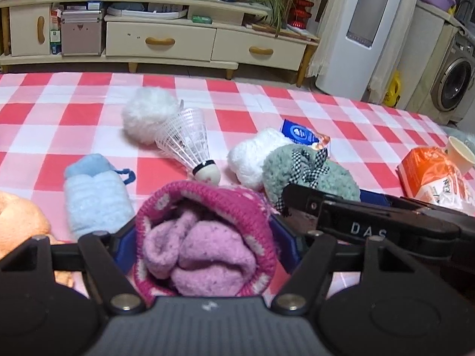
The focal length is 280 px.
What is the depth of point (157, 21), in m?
1.133
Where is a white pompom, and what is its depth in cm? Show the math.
Position in the image: (151, 107)
Opposite edges: (129, 136), (166, 90)
Apparent size = sqrt((166 - 129)**2 + (136 - 90)**2) = 59 px
Actual size ~ 6.4 cm
Distance from the camera = focal length * actual size / apparent size = 280 * 6.4 / 59 = 30.4 cm
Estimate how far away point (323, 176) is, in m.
0.210
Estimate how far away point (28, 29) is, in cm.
101.2
